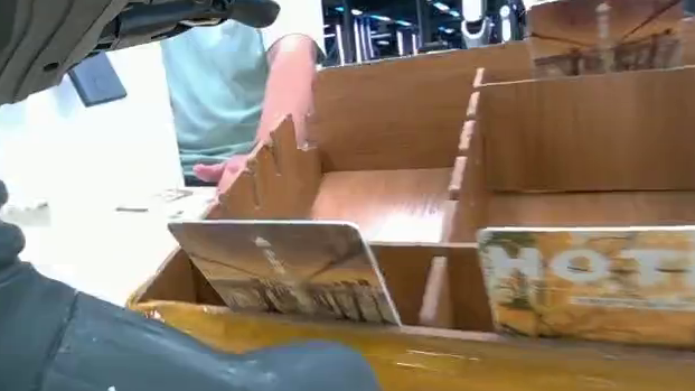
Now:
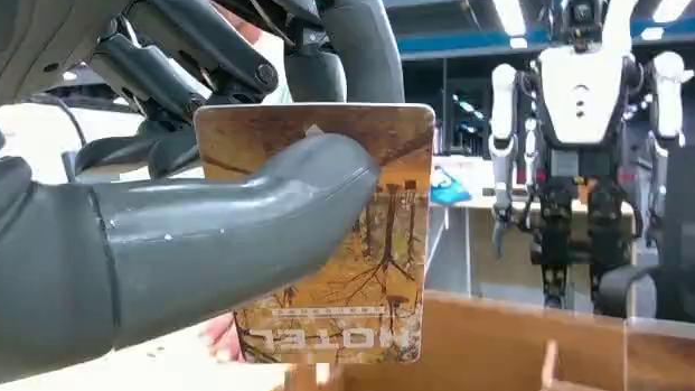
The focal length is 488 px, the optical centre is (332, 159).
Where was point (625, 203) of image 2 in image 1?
hidden
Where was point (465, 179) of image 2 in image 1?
hidden
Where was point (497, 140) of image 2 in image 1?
[469, 24]
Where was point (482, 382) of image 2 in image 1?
[431, 113]
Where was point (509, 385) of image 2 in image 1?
[450, 110]
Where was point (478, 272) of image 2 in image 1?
hidden
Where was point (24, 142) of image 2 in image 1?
hidden
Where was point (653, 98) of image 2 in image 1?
out of view
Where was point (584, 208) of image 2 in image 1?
hidden
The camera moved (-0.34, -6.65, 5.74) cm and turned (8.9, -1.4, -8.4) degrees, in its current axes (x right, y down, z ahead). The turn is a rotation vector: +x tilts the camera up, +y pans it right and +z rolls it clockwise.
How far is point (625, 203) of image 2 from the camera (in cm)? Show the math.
Same point in image 1: hidden, so can't triangulate
Depth ≈ 176.0 cm
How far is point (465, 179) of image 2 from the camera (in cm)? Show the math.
Same point in image 1: hidden, so can't triangulate
Depth ≈ 273.3 cm
